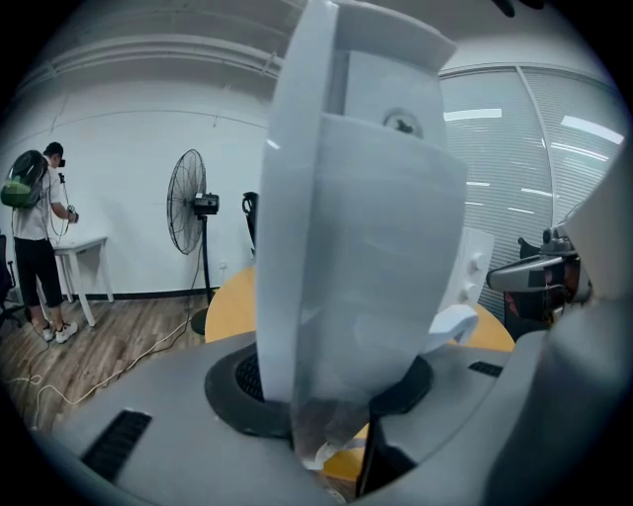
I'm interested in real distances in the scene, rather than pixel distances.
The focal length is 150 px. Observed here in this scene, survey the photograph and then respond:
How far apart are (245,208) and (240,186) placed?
2.020ft

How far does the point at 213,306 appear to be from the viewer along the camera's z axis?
298 mm

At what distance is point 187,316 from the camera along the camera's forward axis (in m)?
1.096

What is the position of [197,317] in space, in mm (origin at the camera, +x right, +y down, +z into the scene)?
(-1084, 594, 1085)

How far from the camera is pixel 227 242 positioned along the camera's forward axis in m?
1.563

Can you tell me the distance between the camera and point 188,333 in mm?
960

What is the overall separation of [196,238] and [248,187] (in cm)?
89.2

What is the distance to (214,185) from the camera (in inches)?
53.11

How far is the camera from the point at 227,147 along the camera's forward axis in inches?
52.21

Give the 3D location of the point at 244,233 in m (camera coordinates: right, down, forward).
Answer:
(-0.843, -0.224, 1.652)

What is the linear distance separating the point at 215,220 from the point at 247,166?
725 millimetres

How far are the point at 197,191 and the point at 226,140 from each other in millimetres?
912

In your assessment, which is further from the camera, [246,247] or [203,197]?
[246,247]

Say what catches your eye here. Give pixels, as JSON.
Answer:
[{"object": "door", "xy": [346, 246]}, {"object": "person", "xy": [35, 236]}]

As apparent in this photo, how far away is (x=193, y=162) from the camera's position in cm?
80.7

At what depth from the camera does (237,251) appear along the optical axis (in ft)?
5.395

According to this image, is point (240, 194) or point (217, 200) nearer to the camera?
point (217, 200)

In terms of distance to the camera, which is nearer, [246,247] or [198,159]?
[198,159]
